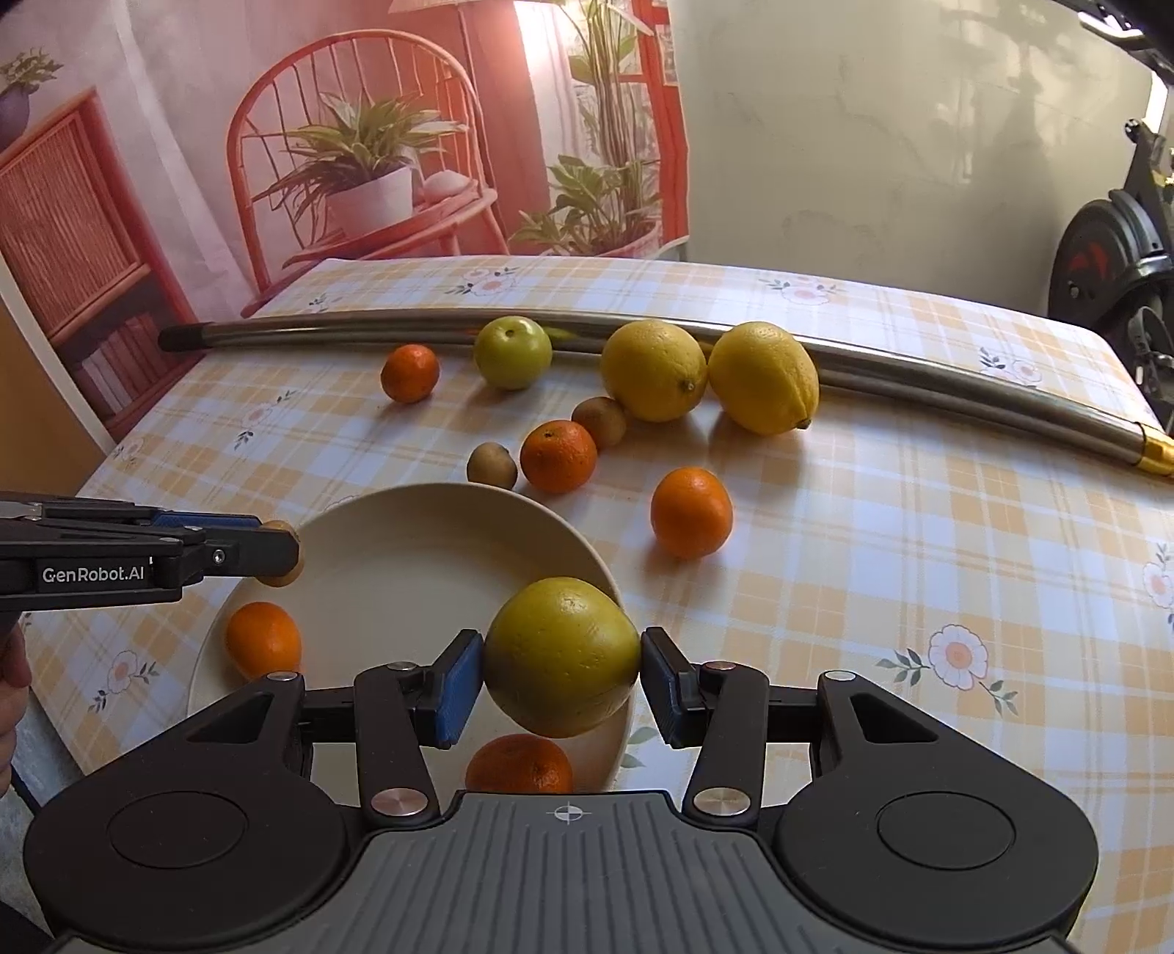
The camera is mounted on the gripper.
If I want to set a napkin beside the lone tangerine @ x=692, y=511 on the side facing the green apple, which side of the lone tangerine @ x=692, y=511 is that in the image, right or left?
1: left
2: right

1

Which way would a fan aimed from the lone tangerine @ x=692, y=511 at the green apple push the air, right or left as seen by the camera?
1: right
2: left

2

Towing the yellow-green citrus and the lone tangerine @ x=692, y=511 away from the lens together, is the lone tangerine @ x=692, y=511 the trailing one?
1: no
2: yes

1

